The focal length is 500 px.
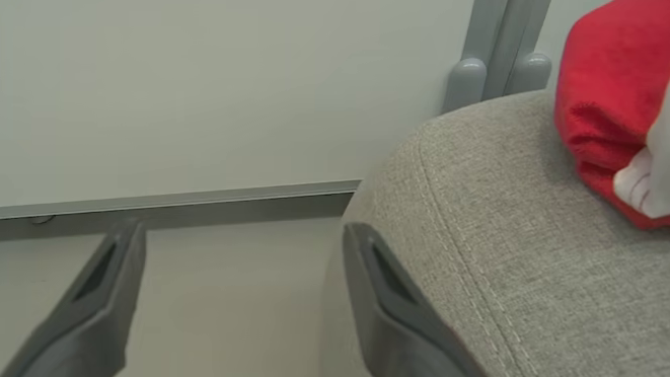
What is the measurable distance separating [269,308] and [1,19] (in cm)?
43.2

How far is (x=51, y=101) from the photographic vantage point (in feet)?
1.658

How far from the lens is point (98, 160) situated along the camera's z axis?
0.567 metres

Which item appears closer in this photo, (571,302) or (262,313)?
(571,302)

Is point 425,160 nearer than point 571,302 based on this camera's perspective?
No

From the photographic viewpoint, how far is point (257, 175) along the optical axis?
2.078 ft

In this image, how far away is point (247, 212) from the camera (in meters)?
0.714

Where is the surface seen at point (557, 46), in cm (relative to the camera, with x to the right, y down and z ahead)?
(23.7, -15.5, 59.9)

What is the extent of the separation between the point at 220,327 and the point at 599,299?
445 mm

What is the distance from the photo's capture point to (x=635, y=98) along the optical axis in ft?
0.708

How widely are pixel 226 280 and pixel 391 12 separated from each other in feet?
1.194

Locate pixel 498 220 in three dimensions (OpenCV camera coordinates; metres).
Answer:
(0.070, 0.014, 0.237)

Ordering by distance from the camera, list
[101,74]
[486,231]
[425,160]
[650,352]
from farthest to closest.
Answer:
[101,74]
[425,160]
[486,231]
[650,352]

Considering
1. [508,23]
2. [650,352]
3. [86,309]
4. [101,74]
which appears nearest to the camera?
[86,309]

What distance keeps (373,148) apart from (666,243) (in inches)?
17.51

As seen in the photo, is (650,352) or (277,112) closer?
(650,352)

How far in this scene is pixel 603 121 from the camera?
0.729 feet

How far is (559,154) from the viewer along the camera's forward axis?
25.9 cm

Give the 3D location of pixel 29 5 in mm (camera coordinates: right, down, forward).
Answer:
(-297, -183, 439)

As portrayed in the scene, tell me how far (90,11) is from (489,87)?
444mm

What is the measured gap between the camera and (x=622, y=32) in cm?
23.3

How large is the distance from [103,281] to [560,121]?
0.209 metres

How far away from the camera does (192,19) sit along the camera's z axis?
19.23 inches
